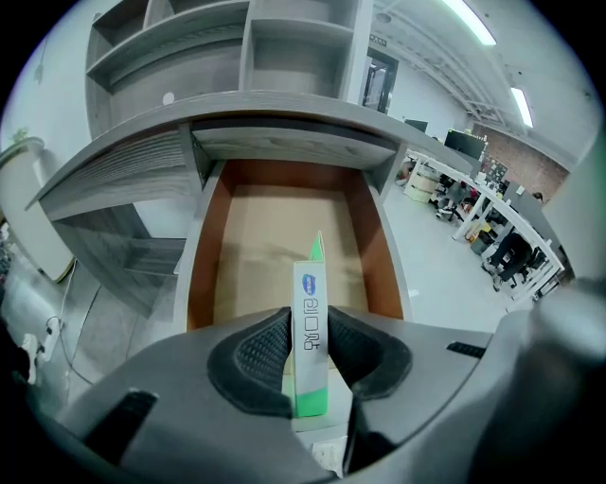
Determine whether pixel (315, 273) or the drawer at (265, 222) is closer to the camera. Tell me briefly. Out of pixel (315, 273) and the drawer at (265, 222), closest to the camera is pixel (315, 273).
Determine whether pixel (224, 291) or pixel (300, 234) is closer to the camera. Tell me briefly. Out of pixel (224, 291) and pixel (300, 234), closest to the camera is pixel (224, 291).
Determine whether pixel (423, 191) or pixel (373, 228) is closer to the camera. Tell me briefly. Out of pixel (423, 191) and pixel (373, 228), closest to the camera is pixel (373, 228).
Determine whether pixel (386, 328) or pixel (320, 186) is closer to the camera. Tell me briefly. Out of pixel (386, 328) and pixel (320, 186), closest to the camera is pixel (386, 328).
Distance between the drawer at (265, 222) and pixel (300, 234) please
Roughly is fine. Tell me briefly. As the crow flies, the drawer at (265, 222) to pixel (300, 234) is 5 cm.
